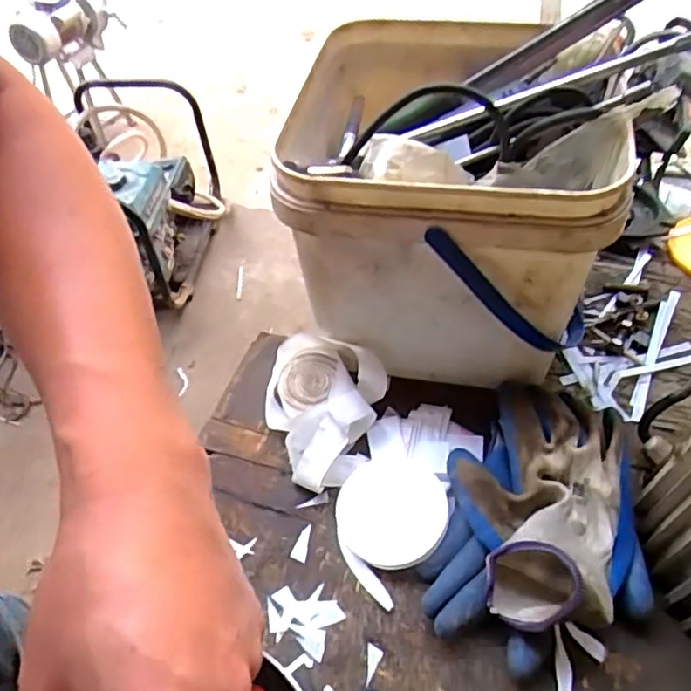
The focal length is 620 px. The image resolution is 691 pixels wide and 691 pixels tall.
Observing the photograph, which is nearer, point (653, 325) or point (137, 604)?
point (137, 604)

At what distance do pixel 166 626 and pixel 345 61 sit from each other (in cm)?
40.7

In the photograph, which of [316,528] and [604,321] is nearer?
[316,528]

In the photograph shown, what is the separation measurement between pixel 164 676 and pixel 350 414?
0.881 feet

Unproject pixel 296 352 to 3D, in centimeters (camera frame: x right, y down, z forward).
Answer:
(-3.9, 0.6, 48.5)

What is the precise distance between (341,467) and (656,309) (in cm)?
29.0

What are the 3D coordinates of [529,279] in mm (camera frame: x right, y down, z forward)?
(111, -40, 373)

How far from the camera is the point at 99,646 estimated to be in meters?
0.187

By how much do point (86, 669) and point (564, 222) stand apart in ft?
0.956

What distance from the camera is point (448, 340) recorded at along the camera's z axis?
17.05 inches

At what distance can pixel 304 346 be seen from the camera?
485mm

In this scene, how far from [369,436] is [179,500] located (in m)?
0.256

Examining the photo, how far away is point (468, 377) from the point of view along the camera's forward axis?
1.556ft

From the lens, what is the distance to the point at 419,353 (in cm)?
45.5

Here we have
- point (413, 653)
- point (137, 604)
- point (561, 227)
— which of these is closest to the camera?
point (137, 604)

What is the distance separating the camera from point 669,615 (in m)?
0.373

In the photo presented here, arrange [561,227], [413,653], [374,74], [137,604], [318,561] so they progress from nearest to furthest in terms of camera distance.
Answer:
[137,604] → [561,227] → [413,653] → [318,561] → [374,74]

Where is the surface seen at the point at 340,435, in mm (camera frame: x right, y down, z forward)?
(-3, 62, 424)

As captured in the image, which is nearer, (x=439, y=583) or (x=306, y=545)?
(x=439, y=583)

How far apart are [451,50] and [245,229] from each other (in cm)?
152.7

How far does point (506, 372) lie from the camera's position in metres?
0.455

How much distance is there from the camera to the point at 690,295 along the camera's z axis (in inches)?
20.14

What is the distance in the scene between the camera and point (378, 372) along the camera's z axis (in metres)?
0.455
